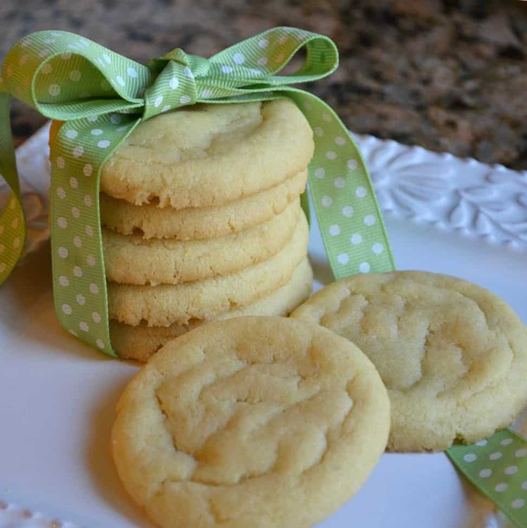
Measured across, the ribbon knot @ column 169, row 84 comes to 2 centimeters.
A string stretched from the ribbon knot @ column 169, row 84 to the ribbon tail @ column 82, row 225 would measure 5 centimeters.
